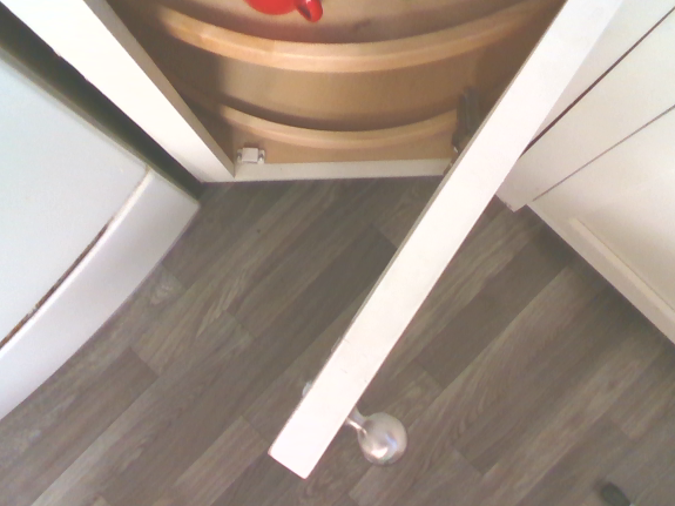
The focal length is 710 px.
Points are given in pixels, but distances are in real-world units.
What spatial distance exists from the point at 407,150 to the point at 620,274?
34.6 cm

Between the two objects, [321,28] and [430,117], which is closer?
[321,28]

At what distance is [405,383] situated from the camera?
3.658ft

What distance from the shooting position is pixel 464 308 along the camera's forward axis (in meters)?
1.12

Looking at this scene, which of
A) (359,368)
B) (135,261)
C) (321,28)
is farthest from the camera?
(135,261)

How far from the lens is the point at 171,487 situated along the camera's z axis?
1.11 metres

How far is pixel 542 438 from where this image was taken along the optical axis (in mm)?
1106

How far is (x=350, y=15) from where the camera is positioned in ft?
2.25

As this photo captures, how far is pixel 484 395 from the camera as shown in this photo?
3.648 ft

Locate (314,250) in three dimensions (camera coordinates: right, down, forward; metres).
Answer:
(-0.038, -0.004, 1.133)

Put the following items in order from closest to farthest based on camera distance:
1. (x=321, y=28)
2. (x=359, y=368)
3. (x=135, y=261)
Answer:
(x=359, y=368), (x=321, y=28), (x=135, y=261)

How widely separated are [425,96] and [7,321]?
1.954 feet

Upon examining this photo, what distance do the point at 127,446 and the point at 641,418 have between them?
80.0 cm

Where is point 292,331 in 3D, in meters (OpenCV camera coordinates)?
(-0.071, 0.125, 1.124)

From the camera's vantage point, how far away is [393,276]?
0.30m

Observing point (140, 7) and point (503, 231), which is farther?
point (503, 231)

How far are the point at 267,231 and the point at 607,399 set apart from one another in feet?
1.95

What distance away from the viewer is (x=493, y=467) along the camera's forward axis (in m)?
1.10

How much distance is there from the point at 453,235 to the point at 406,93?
716 millimetres

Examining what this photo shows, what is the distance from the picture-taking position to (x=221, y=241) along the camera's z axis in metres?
1.14

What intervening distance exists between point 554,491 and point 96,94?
2.837 ft

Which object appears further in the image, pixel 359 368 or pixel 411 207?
pixel 411 207

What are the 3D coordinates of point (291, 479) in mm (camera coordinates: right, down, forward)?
(-71, 352, 1104)
